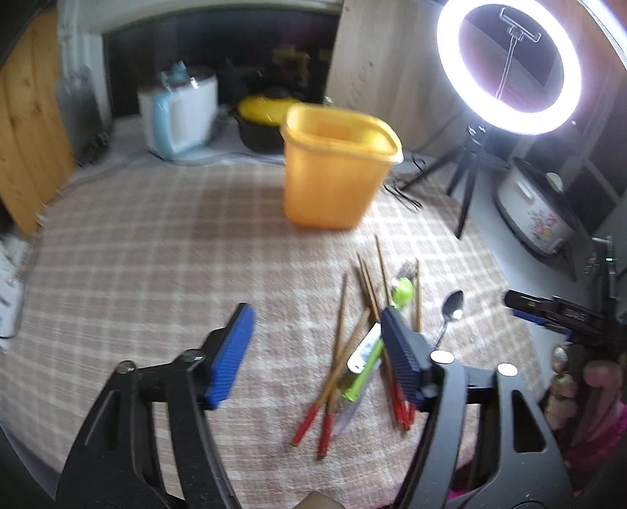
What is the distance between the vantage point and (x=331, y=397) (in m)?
0.206

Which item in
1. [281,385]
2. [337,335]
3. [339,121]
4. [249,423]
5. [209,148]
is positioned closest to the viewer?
[249,423]

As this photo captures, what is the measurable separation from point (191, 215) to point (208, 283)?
12.0cm

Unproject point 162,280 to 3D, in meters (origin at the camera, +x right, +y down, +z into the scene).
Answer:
(-0.185, 0.039, 0.251)

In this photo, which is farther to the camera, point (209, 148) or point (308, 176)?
point (209, 148)

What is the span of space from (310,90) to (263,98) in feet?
0.720

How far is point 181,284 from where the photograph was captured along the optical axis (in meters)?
0.253

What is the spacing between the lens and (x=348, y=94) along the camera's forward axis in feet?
1.521

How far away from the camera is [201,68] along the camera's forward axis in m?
0.382

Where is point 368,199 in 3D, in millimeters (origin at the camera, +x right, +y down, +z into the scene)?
(71, -64, 310)

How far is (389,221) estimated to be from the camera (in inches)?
15.21

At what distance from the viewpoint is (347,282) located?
0.299 m

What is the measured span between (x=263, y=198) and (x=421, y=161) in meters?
0.448

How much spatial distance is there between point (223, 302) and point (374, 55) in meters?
0.560

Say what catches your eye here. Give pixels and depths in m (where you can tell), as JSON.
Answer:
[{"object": "lit ring lamp", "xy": [510, 66]}, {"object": "yellow plastic tub", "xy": [337, 172], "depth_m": 0.260}]

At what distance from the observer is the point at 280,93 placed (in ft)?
1.278

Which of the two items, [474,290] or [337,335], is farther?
[474,290]

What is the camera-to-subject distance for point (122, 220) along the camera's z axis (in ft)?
0.943
